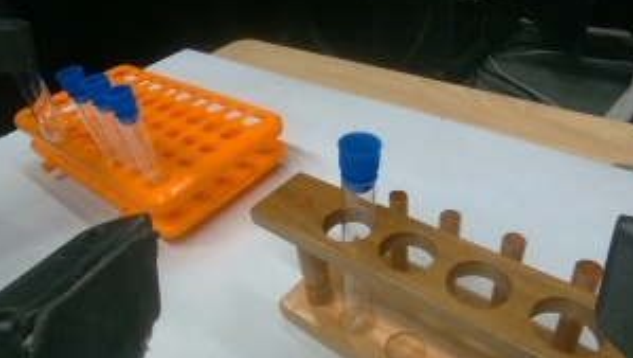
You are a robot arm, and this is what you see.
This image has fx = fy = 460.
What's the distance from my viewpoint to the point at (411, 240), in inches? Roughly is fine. Approx. 7 inches
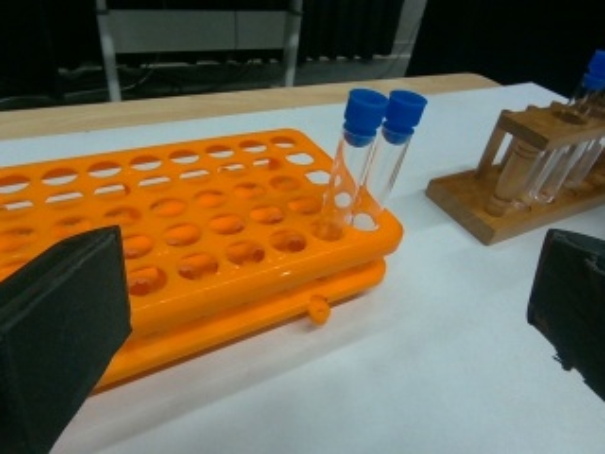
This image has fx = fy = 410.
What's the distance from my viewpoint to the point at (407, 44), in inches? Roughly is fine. Approx. 106 inches
